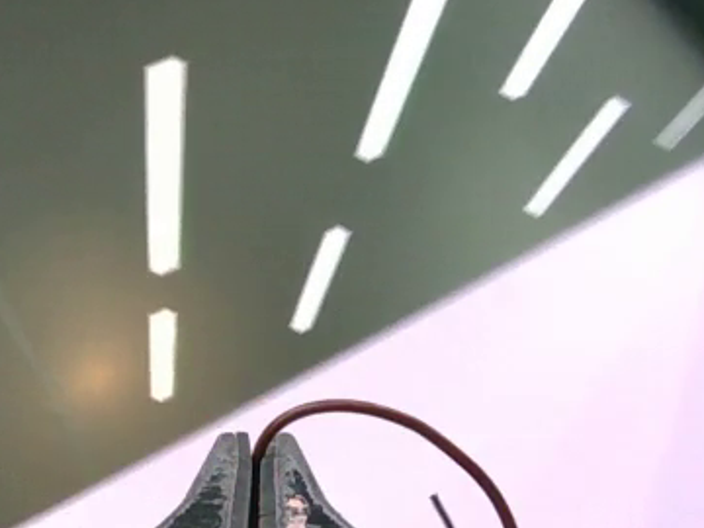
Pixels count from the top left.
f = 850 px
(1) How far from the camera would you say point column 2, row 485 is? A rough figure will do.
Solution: 120 centimetres.
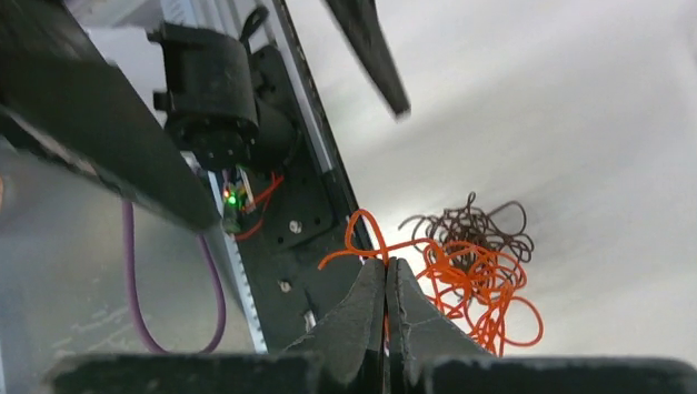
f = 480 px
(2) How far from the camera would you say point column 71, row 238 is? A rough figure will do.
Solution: 57 centimetres.
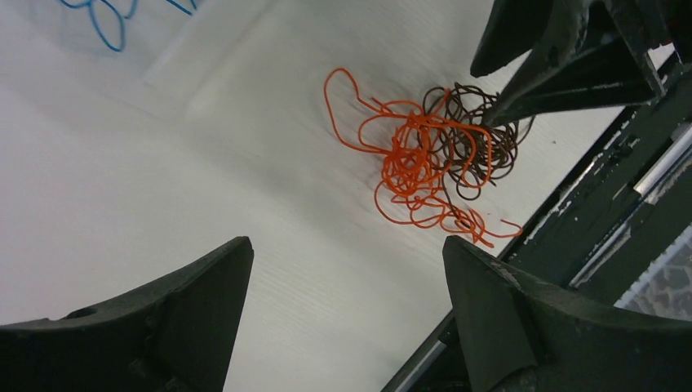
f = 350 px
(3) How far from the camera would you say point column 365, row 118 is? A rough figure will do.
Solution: 26 centimetres.
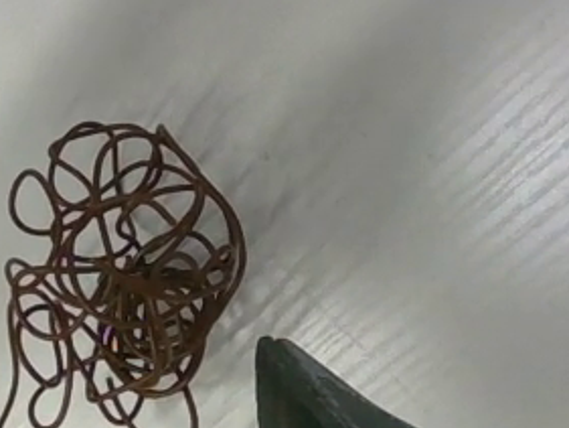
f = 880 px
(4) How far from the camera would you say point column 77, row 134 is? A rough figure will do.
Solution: 27 centimetres.
